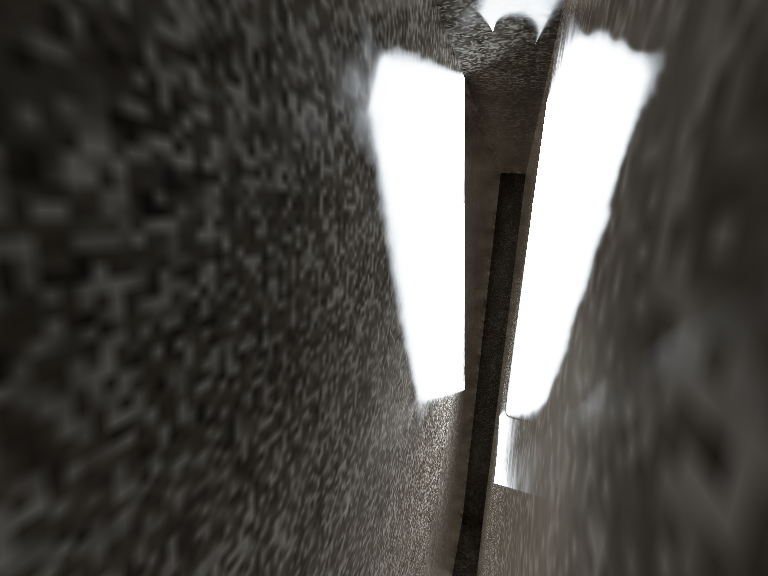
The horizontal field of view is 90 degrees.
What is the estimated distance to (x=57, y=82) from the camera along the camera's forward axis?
9.3 centimetres

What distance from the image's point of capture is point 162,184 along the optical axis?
0.407ft

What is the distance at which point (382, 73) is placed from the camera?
29.3 centimetres

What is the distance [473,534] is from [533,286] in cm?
264.0

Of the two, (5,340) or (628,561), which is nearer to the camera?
(628,561)

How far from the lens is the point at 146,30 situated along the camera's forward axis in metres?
0.113

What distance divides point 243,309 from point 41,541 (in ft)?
0.307

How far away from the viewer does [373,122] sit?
0.943ft

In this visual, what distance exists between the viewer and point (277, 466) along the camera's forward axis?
213 millimetres

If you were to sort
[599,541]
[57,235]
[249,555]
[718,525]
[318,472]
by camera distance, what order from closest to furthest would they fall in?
[718,525] → [599,541] → [57,235] → [249,555] → [318,472]

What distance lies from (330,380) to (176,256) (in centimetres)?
15.8

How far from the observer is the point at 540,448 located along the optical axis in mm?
164

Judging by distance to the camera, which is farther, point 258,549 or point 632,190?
point 258,549

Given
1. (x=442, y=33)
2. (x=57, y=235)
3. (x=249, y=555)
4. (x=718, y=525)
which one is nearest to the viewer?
(x=718, y=525)

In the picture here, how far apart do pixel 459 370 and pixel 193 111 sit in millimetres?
1112

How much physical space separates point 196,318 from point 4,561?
0.078 m

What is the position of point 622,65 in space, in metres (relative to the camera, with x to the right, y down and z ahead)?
(0.060, -0.056, 0.098)

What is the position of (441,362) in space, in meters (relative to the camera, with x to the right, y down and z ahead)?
(0.116, 0.150, 0.775)

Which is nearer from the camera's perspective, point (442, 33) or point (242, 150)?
point (242, 150)

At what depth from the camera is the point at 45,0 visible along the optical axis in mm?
89

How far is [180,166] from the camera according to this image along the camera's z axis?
130mm

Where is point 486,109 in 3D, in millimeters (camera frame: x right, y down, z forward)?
(222, -386, 834)

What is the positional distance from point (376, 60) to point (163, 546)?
30.4 centimetres
